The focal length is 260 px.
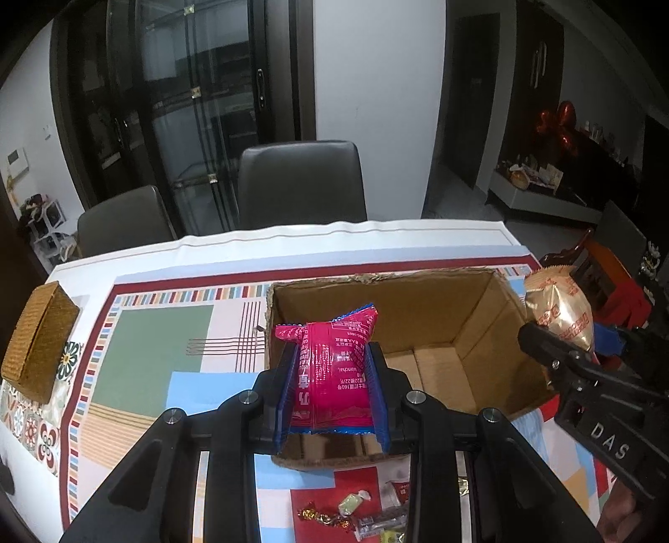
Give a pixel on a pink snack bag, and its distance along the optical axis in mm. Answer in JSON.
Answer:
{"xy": [332, 372], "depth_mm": 99}

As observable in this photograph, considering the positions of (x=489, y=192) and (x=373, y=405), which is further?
(x=489, y=192)

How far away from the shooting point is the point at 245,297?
0.407m

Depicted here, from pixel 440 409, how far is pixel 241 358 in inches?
12.28

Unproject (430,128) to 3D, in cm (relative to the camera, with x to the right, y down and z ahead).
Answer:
(48.4, -76.3, 102.2)

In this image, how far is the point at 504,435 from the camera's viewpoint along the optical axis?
5.2 centimetres

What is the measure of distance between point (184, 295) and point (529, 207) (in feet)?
8.232

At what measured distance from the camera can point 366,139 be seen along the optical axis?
1067 mm

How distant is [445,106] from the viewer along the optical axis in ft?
8.068

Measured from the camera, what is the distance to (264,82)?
0.882 meters

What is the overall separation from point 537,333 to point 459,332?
0.216 m

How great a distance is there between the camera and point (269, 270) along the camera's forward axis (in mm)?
452

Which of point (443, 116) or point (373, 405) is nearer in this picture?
point (373, 405)

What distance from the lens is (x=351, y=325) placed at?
0.395ft

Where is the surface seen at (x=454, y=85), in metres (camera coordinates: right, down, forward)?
(1.506, -2.426, 2.165)

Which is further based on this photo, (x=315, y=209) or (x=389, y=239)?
(x=315, y=209)

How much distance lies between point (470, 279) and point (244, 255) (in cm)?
40.0

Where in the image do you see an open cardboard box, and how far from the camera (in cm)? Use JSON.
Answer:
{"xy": [485, 334], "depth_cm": 25.6}

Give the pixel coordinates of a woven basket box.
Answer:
[39,334]

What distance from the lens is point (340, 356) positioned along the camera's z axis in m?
0.104
